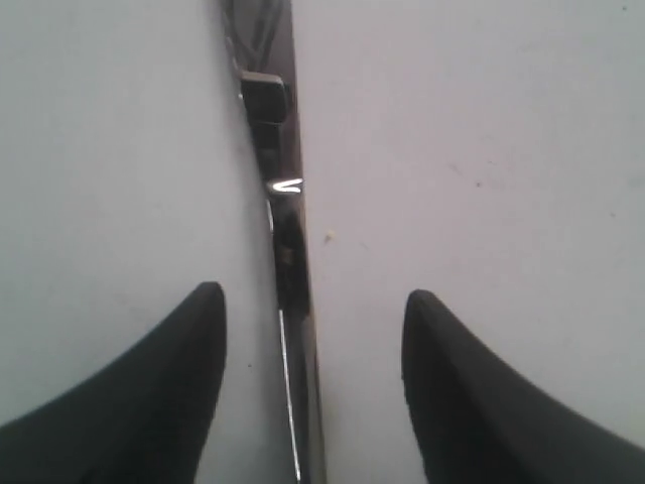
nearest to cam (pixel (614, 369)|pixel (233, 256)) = pixel (233, 256)
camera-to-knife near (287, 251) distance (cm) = 14.8
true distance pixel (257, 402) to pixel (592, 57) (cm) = 14.9
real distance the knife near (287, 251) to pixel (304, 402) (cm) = 4.9
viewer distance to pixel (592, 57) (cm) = 15.6
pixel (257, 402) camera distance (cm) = 15.5
